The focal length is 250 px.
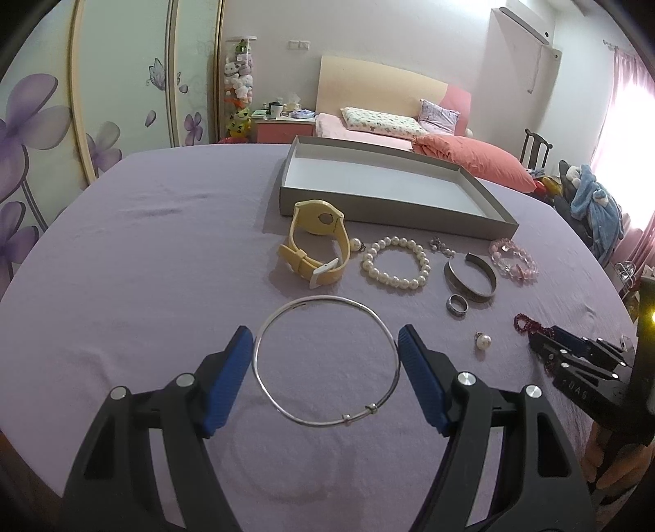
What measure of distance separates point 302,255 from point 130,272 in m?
0.169

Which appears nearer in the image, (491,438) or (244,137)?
(491,438)

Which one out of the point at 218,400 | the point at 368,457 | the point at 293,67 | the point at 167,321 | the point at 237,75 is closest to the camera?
the point at 218,400

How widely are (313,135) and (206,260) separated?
182.3 centimetres

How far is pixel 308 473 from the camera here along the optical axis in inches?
4.20

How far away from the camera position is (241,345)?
10.1 centimetres

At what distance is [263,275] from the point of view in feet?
0.678

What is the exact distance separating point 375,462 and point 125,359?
18.5 cm

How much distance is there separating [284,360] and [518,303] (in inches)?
9.82

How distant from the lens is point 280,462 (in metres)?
0.110

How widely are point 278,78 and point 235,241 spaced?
2.154 metres

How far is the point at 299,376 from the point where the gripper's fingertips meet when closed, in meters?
0.044

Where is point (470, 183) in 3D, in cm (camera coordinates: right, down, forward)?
(27.2, -15.8, 39.9)

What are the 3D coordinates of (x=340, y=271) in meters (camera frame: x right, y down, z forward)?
(0.012, 0.004, 0.204)

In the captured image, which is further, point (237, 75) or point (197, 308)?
point (237, 75)

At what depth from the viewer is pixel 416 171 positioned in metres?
0.414

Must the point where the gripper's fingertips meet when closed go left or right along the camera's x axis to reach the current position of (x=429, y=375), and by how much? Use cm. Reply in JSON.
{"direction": "right", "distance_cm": 3.7}

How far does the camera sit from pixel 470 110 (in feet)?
6.184

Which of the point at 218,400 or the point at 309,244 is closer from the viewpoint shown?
the point at 218,400

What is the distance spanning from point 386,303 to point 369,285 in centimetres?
2.3

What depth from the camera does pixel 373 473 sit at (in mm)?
108

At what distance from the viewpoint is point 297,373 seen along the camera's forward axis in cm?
15.2

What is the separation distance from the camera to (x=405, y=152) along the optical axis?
408 millimetres

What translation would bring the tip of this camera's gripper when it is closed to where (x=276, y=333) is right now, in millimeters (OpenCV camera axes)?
(-35, 12, 40)

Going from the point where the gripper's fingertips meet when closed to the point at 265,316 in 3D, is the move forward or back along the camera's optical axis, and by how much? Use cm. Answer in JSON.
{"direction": "forward", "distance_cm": 4.9}

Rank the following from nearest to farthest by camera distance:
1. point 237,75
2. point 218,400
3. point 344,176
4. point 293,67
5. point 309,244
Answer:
point 218,400
point 309,244
point 344,176
point 237,75
point 293,67

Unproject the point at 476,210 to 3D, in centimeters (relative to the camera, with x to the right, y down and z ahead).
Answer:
(24.7, -9.3, 35.4)
